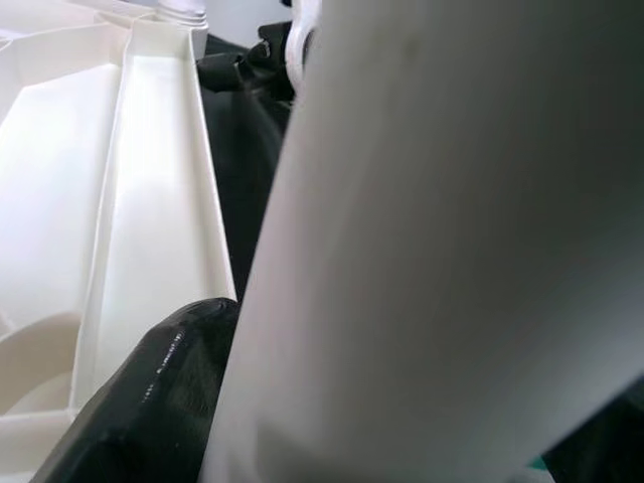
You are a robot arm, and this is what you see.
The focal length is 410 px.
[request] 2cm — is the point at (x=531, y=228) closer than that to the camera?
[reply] Nope
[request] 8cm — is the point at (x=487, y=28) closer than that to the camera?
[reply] Yep
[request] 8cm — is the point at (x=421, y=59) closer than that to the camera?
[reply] Yep
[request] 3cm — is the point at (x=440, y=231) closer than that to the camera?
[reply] Nope
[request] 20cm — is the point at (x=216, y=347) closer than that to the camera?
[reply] Yep
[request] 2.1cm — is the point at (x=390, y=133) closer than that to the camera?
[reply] Nope
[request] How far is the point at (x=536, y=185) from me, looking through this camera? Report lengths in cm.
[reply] The point at (x=536, y=185) lies at roughly 4.1cm from the camera.
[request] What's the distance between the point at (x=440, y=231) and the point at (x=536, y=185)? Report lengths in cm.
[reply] The segment joining the point at (x=440, y=231) and the point at (x=536, y=185) has a length of 1.1cm.
